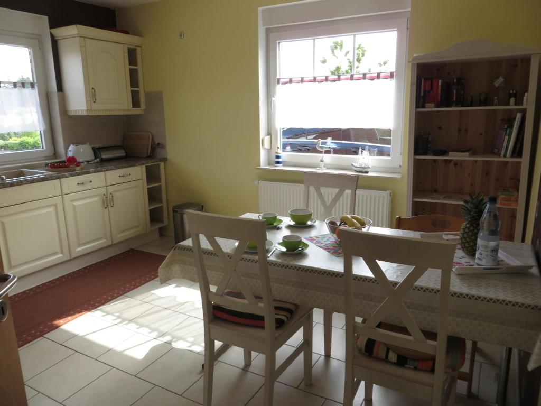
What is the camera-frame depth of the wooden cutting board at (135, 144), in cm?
446.9
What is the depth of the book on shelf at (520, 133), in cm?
259.4
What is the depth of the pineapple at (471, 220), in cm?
174.6
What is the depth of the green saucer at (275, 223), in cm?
228.5
